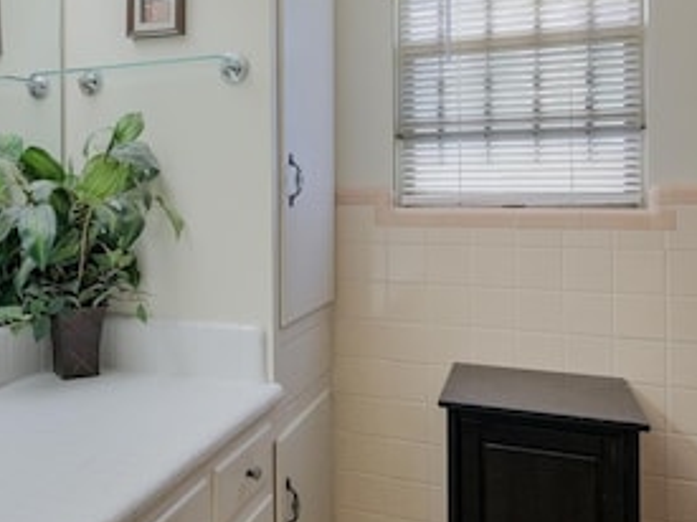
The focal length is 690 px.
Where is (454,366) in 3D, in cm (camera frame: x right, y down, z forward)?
(29, 30, 220)

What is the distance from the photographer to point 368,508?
91.8 inches

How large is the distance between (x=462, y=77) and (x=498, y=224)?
1.50ft

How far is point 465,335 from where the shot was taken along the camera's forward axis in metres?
2.23

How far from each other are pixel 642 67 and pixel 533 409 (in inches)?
39.5

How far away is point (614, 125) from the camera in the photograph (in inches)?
84.0

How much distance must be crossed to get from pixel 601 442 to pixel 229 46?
129cm

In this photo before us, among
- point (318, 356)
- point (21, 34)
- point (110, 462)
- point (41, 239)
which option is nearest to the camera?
point (110, 462)

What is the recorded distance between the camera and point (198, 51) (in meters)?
1.68

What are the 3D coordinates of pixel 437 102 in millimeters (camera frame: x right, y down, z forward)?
(250, -494, 2218)

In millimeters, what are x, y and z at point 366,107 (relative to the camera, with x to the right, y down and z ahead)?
(37, -489, 2226)

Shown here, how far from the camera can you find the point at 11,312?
147 centimetres

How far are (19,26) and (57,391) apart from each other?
0.97 metres

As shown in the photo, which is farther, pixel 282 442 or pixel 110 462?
pixel 282 442

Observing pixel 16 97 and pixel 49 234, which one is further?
pixel 16 97

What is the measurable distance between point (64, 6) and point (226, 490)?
4.34 feet

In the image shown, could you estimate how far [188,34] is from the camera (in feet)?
5.54

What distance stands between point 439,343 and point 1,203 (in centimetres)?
135

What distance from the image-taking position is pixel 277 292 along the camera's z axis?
1.72m

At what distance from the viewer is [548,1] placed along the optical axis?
2141mm

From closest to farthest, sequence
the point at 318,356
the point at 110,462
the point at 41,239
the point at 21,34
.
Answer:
the point at 110,462
the point at 41,239
the point at 21,34
the point at 318,356

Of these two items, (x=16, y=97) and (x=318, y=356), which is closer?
(x=16, y=97)

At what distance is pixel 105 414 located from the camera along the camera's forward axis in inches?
54.4
